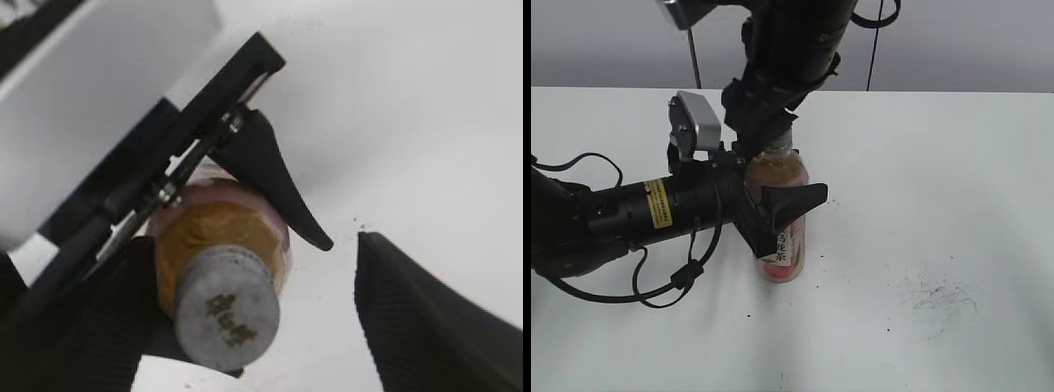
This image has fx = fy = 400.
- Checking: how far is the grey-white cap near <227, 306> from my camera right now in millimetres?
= 100
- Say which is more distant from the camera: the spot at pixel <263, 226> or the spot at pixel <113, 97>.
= spot at pixel <263, 226>
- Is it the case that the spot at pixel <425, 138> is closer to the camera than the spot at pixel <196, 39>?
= nope
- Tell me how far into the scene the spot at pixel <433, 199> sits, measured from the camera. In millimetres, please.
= 342
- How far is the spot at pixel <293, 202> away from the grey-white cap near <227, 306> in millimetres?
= 65
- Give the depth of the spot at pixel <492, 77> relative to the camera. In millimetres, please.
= 342
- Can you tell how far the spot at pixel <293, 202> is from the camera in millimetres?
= 157
